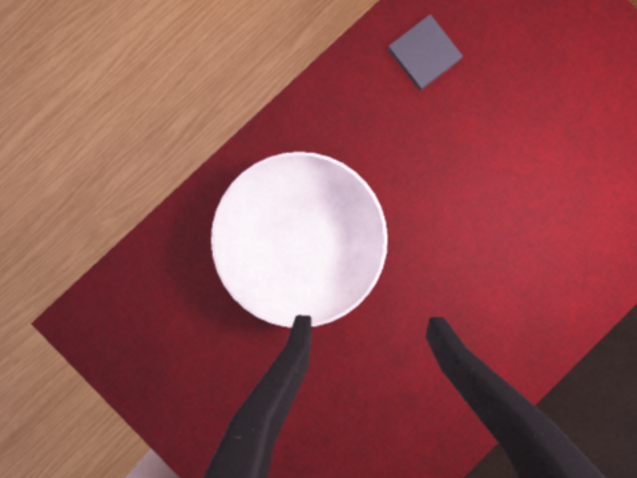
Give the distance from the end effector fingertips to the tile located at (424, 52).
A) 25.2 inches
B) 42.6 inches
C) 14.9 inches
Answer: C
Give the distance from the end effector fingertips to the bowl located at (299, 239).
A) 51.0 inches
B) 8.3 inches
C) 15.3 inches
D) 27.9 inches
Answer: B
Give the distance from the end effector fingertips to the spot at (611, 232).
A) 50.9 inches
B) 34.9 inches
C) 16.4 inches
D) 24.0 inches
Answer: C
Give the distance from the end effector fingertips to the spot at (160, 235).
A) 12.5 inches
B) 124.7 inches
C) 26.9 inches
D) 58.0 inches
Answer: A
